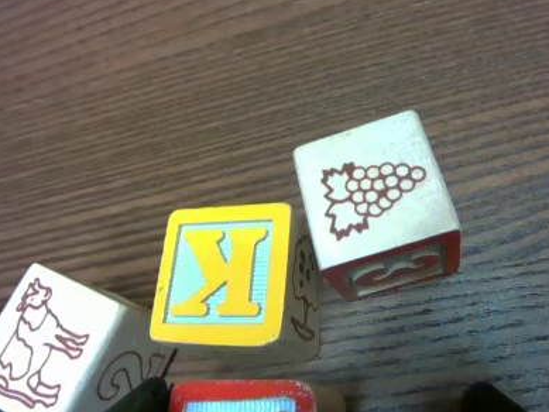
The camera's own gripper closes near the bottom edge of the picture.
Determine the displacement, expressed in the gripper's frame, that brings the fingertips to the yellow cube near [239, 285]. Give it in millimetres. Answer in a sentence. The hand-frame displacement from the fingertips to the yellow cube near [239, 285] is 19 mm to the left, 22 mm up and 10 mm forward.
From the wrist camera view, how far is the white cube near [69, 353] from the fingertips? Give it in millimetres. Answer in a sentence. The white cube near [69, 353] sits 57 mm from the gripper's fingertips.
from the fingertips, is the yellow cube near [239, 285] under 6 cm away Yes
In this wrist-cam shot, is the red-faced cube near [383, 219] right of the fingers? Yes
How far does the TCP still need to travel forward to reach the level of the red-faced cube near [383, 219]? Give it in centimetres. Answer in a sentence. The fingertips would draw level with the red-faced cube near [383, 219] after a forward move of 1.6 cm.
